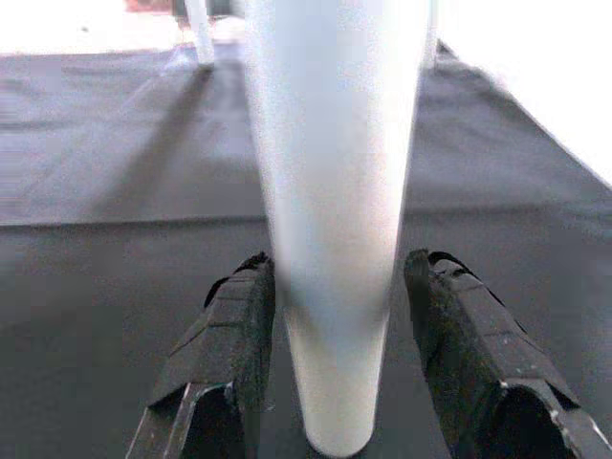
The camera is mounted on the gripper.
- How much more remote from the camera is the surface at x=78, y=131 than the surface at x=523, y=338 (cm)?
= 35.4
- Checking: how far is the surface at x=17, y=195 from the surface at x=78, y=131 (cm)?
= 12.3
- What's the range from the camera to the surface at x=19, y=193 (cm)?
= 32.4
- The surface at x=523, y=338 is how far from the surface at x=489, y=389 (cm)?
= 1.1
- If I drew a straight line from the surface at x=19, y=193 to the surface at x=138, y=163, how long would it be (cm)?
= 9.6
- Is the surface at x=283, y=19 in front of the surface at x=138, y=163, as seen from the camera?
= yes
